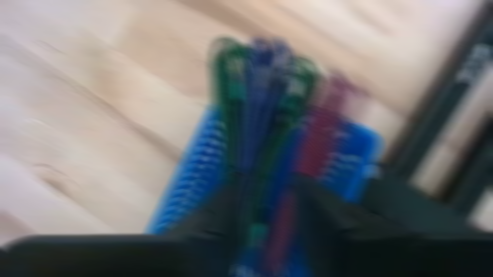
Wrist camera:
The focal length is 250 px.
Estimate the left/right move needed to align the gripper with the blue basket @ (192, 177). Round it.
5 cm left, more or less.
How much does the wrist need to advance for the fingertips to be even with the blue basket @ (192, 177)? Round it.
Roughly 7 cm ahead of the tips.
